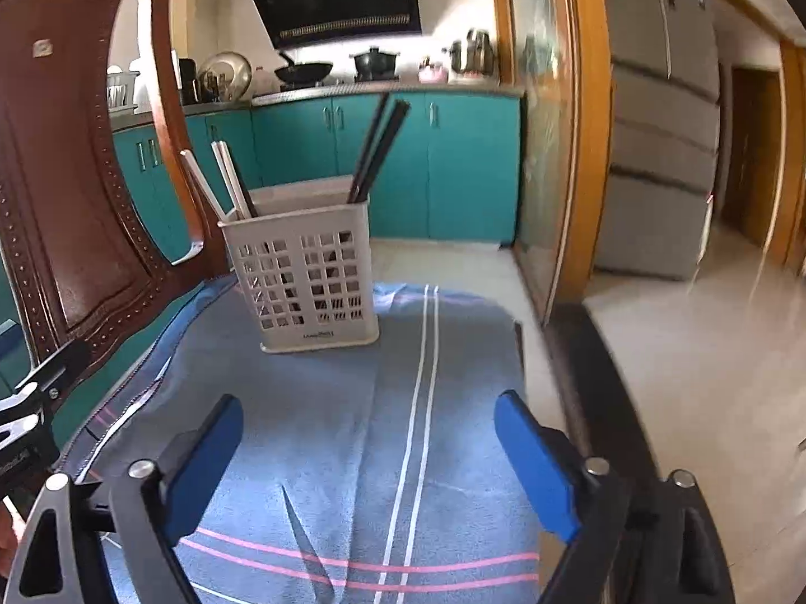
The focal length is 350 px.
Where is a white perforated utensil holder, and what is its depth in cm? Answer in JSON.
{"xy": [299, 260], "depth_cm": 31.4}
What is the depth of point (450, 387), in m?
0.294
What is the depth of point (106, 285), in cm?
28.1
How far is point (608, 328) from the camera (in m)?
1.026
